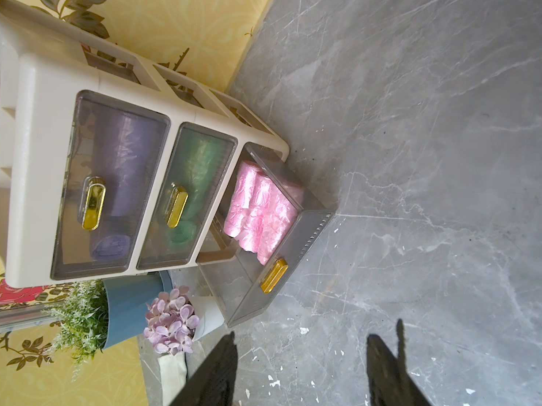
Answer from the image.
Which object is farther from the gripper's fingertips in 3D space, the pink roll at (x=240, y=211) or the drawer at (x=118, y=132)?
The pink roll.
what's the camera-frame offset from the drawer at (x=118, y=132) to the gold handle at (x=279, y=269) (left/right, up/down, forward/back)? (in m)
0.137 m to the right, then 0.127 m down, then 0.065 m forward.
